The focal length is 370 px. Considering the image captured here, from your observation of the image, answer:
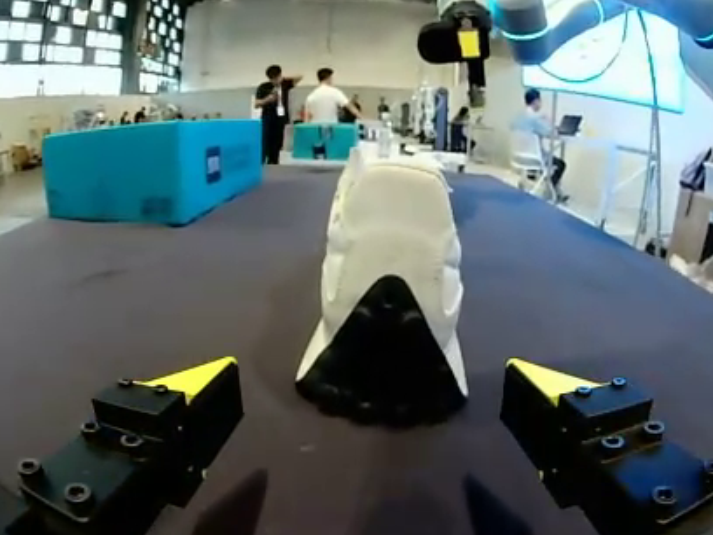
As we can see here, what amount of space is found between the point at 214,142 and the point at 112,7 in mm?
6577

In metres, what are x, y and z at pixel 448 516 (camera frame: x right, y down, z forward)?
(0.034, 0.101, 0.120)

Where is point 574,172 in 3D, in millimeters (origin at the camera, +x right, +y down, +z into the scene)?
(2380, -991, 3446)

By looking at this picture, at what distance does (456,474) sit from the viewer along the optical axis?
0.461ft

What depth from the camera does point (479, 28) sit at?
1.327ft

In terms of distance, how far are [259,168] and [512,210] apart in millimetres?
522

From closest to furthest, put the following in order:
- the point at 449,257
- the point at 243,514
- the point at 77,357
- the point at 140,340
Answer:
the point at 243,514 → the point at 449,257 → the point at 77,357 → the point at 140,340

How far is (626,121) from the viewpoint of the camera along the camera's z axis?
98.18 inches

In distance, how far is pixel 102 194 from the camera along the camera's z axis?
448mm

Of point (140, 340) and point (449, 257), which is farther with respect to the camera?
point (140, 340)

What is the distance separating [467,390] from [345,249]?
0.107 meters

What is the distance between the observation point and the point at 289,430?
0.166 metres

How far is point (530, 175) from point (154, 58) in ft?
21.792

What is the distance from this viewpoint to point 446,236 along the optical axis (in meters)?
0.154

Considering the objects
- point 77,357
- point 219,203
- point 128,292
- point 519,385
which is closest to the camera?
point 519,385

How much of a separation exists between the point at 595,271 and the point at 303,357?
1.081 ft

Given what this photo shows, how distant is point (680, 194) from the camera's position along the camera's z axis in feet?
6.791

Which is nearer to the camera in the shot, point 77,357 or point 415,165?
point 415,165

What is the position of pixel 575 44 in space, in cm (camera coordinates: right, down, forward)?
(122.0, -120.8, 150.9)

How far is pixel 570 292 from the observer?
30.7 cm

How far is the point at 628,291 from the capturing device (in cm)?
30.3

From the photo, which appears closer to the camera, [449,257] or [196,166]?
[449,257]

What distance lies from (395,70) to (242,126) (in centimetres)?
673.4
